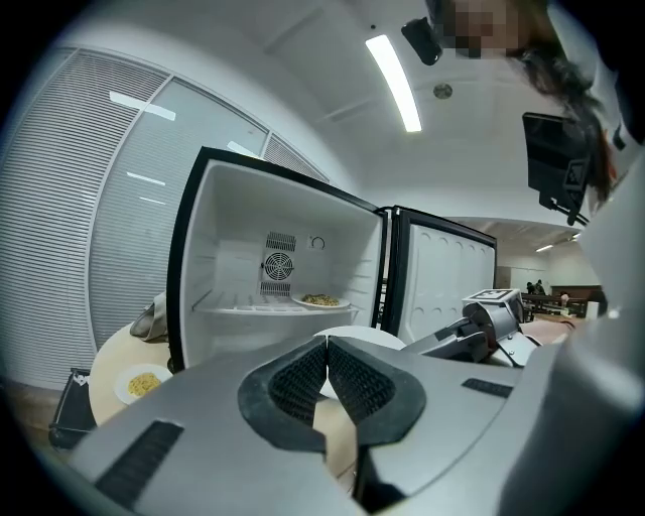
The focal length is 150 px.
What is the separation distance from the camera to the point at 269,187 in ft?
0.834

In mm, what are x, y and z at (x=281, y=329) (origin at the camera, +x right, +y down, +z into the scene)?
(-130, 214, 432)

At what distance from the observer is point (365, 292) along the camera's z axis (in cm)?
36.2

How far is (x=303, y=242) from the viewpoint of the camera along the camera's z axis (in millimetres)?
477

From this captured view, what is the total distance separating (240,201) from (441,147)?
125.38 inches

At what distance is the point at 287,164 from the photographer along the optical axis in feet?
5.062

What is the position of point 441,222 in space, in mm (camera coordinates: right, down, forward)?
(298, -94, 324)

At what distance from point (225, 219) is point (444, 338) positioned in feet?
1.611

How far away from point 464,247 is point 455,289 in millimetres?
120

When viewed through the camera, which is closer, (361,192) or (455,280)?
(455,280)

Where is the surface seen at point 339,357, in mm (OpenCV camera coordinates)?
(10, 64, 89)

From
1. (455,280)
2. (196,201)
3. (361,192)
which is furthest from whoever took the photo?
(361,192)

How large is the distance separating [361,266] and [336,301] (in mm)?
110

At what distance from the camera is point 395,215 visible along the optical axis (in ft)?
1.051

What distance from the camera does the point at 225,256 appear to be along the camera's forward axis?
36.3 cm

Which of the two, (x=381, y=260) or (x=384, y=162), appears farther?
(x=384, y=162)

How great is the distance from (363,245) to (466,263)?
0.297 m

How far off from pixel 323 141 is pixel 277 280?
2.334m

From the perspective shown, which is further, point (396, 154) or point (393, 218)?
point (396, 154)

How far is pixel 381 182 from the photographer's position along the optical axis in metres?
2.607

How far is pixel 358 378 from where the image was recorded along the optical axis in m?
0.072

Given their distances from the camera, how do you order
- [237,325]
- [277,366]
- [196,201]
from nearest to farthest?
[277,366], [196,201], [237,325]

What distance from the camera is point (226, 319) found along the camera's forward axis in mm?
353
